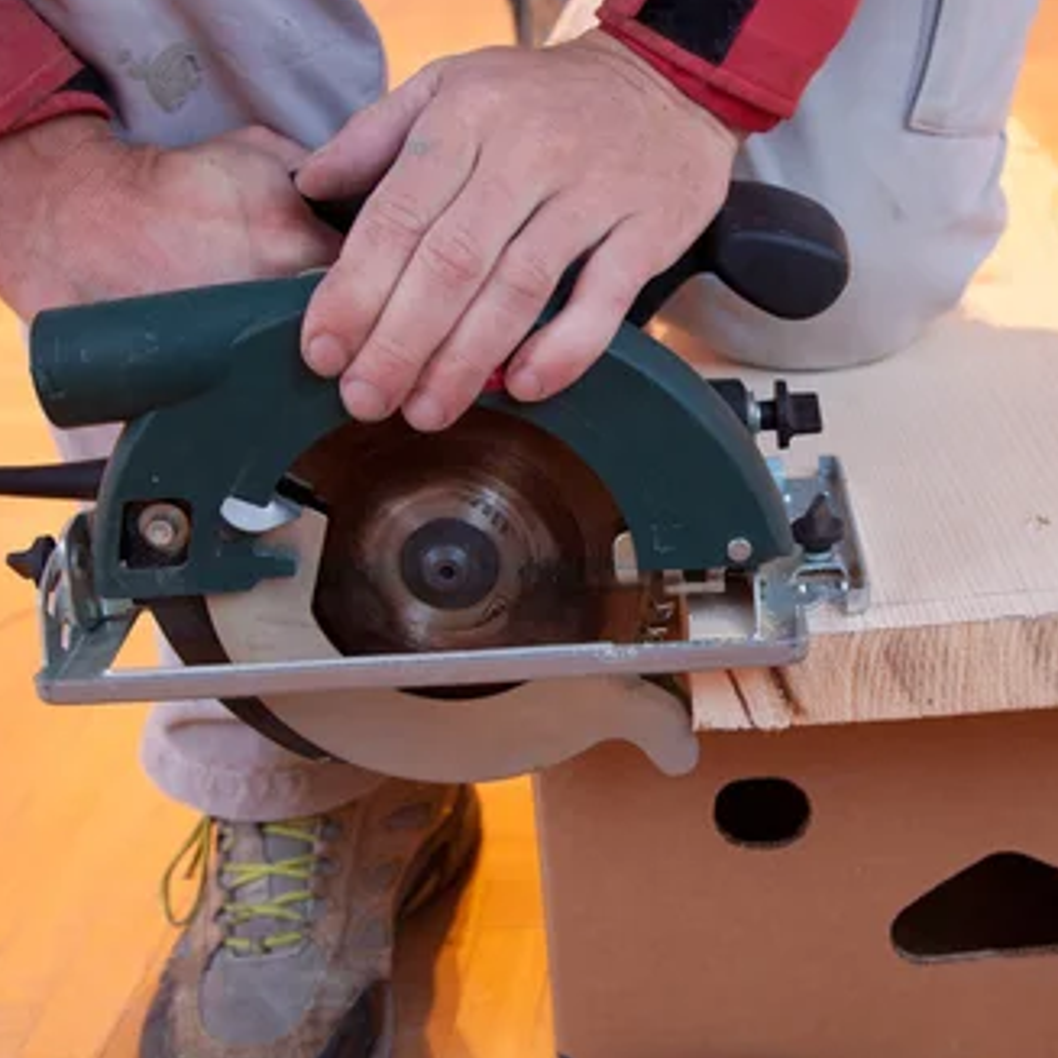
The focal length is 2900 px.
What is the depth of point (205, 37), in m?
1.135
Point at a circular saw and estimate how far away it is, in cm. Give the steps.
Location: (444, 529)
Opposite edges: (37, 548), (846, 509)
Apparent size = √((846 − 37)² + (548 − 509)²) = 810 px
Actual size ≈ 27.6 cm
Depth = focal length × actual size / apparent size = 2900 × 27.6 / 810 = 98.8 cm
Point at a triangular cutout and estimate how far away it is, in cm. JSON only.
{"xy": [1004, 914], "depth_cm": 121.5}
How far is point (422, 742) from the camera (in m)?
1.043
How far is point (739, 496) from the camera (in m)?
0.977
